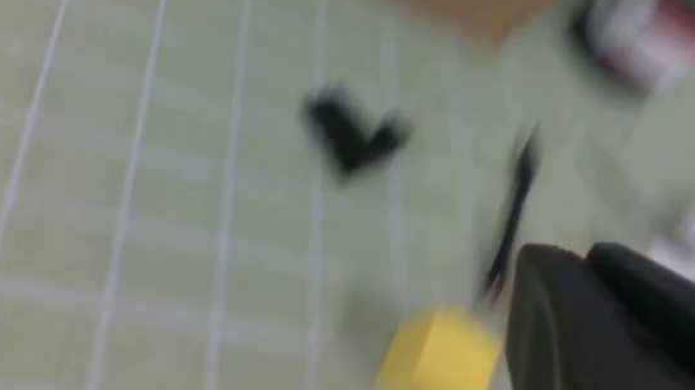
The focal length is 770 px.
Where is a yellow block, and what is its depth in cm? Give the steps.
Location: (442, 356)
Opposite edges: (393, 340), (487, 387)
Span in pixels = sqrt((487 - 393)**2 + (387 - 340)**2) = 105 px
Real span ~ 4.7 cm
Depth = focal length * real span / span in pixels = 770 * 4.7 / 105 = 34.5 cm
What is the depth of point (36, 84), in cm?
36.3
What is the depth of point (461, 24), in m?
0.512
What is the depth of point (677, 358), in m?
0.080
